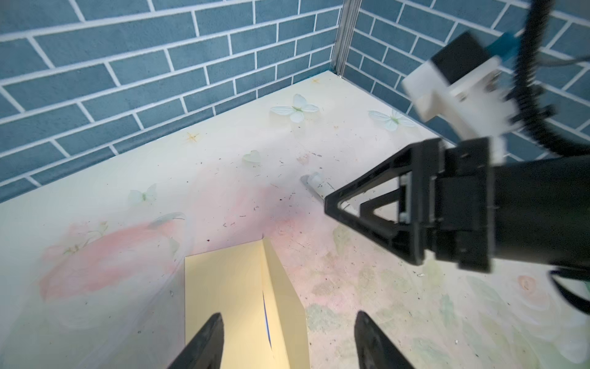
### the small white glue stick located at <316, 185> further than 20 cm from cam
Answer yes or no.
yes

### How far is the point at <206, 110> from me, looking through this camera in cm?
approximately 48 cm

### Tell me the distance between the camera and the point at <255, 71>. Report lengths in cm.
approximately 50 cm

